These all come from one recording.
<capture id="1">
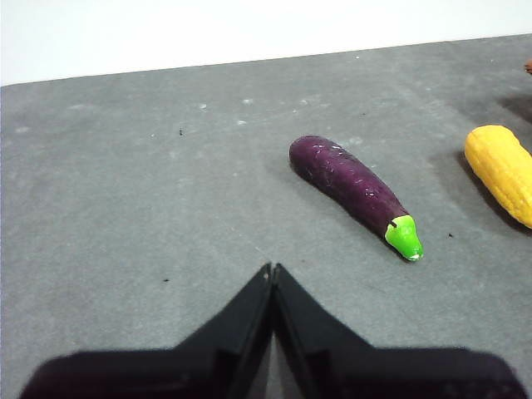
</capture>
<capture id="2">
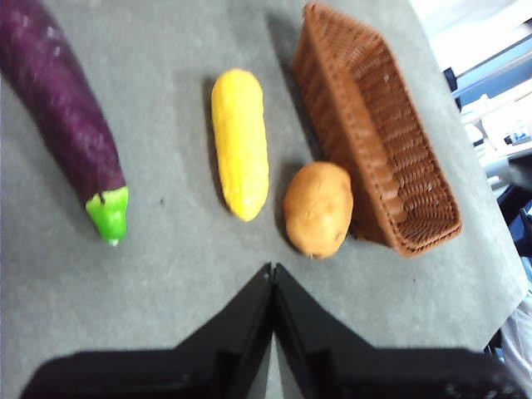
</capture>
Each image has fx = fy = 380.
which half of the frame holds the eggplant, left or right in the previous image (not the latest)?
Right.
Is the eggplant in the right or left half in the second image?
Left.
